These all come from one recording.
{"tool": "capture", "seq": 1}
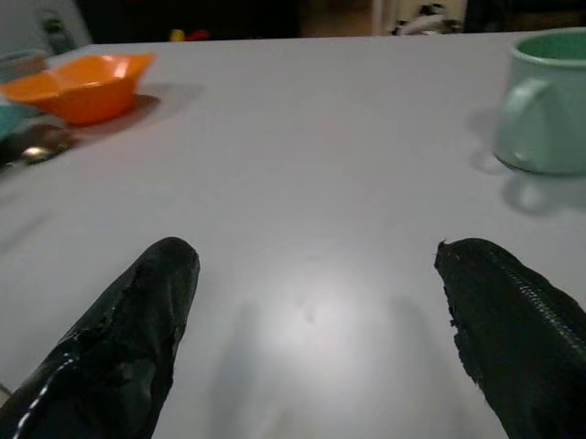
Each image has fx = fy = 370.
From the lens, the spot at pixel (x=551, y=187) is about 23.6cm away.
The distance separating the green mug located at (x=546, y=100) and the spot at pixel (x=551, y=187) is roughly 5.5cm.
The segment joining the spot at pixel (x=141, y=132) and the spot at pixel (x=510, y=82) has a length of 34.6cm.
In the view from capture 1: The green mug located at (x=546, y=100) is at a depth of 22.0cm.
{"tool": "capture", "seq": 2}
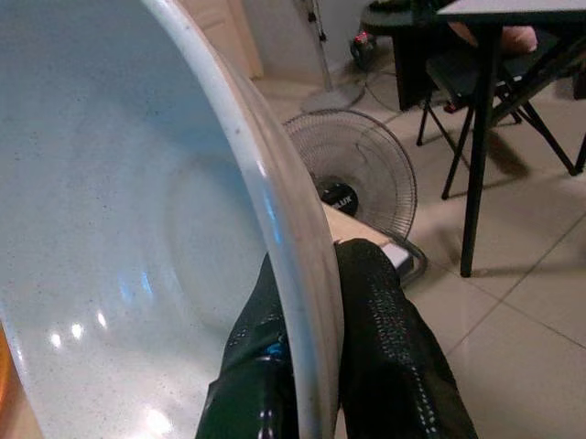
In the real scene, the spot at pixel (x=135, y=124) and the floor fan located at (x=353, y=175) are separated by 75.7cm, point to point.
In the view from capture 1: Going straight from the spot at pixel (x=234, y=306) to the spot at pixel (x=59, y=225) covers 16.9cm.
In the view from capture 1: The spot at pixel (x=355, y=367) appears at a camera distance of 16.1cm.
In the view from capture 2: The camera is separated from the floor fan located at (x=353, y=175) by 84.9cm.
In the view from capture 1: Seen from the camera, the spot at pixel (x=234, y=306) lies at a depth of 19.5cm.
